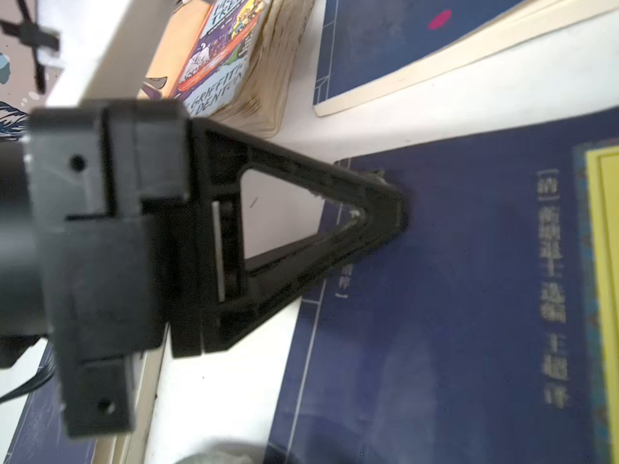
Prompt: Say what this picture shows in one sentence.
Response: A black gripper is held over a white surface with dark blue books and a worn, colourful book on it.

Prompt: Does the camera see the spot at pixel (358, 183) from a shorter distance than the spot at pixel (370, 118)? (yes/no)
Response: Yes.

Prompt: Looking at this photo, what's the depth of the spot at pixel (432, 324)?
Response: Approximately 10.8 cm.

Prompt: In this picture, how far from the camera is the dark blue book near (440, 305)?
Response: Approximately 10.8 cm.

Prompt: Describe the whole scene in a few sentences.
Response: A black gripper with a triangular, open-framed finger reaches in from the left over a white surface. Beneath its tip and to the right is a dark blue book with Chinese characters and a yellow panel on its cover, and part of another dark blue book is at the top. A thick, worn book with a colourful illustrated cover sits near the top left.

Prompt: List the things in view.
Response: A black gripper, dark blue books, a worn book with a colourful cover, and a white surface.

